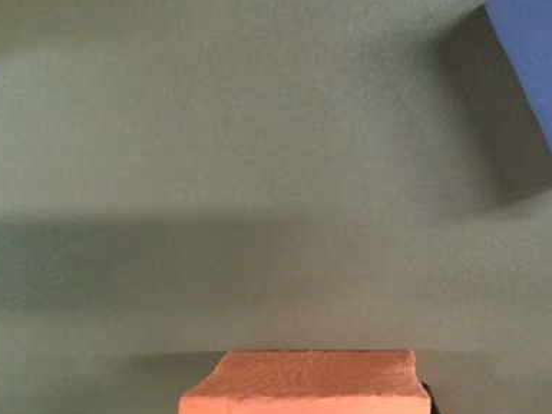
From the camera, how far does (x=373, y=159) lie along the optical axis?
16.6 centimetres

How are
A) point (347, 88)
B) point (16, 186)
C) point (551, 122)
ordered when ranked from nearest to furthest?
point (551, 122) < point (347, 88) < point (16, 186)

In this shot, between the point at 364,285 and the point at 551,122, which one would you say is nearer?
the point at 551,122

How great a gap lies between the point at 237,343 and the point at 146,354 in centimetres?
3.0

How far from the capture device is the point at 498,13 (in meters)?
0.146

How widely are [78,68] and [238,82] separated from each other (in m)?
0.050

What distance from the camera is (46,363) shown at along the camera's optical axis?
19.3 centimetres

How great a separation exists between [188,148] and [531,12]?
10.5cm

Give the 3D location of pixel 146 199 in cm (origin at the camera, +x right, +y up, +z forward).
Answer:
(-4.0, 0.2, 18.0)

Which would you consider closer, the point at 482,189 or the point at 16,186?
the point at 482,189

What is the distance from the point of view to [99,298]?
187 millimetres

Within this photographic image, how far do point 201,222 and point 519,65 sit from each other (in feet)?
0.348

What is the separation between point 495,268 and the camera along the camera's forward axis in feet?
0.538

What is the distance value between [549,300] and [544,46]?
8.1cm

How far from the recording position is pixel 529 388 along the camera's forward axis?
0.168 metres

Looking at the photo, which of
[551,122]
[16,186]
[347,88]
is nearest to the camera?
[551,122]

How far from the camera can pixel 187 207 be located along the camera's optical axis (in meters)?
0.178

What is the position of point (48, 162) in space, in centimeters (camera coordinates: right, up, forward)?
(-7.0, 1.4, 18.3)

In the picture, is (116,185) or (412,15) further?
(116,185)

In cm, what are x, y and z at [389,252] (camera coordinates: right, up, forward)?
(3.5, -1.4, 16.9)

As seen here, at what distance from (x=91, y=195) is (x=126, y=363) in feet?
0.183

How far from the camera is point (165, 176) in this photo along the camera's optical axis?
0.178 metres

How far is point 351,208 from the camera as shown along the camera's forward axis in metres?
0.169
